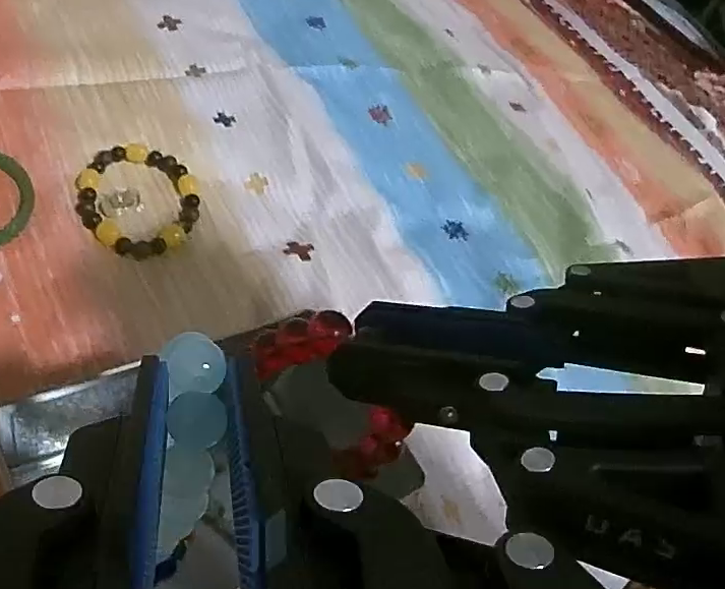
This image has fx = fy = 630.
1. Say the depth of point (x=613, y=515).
~0.100m
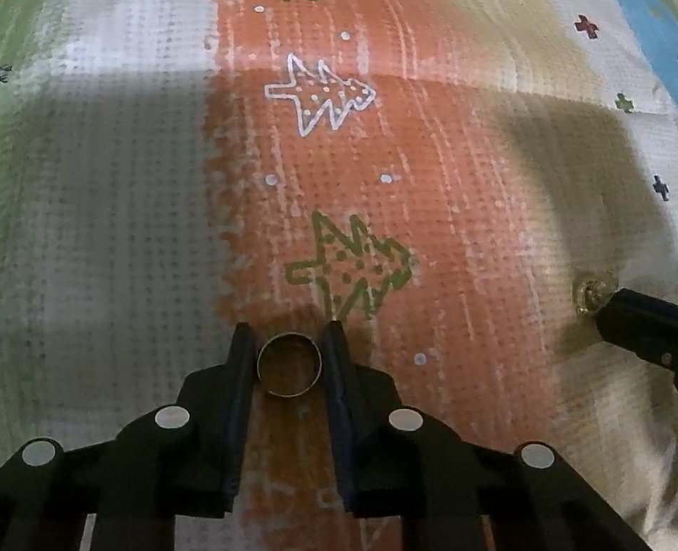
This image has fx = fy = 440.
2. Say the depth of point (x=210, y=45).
~0.147m
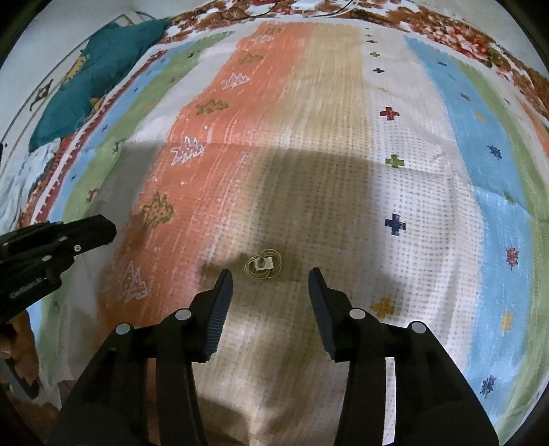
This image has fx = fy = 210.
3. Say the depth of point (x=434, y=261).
~0.111m
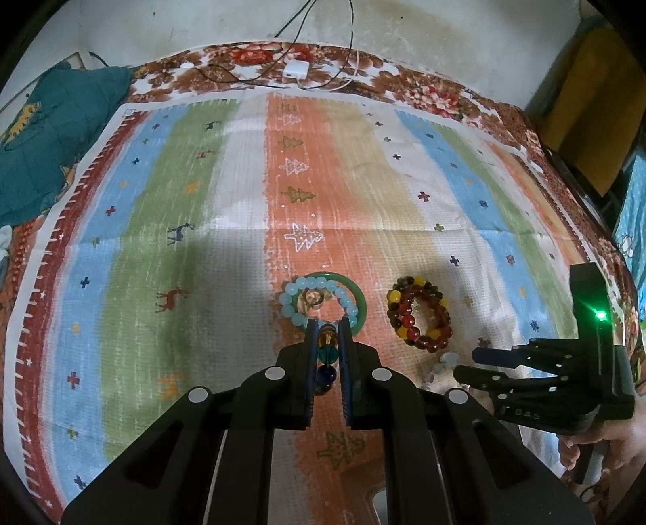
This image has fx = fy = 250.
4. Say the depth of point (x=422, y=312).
~0.253m
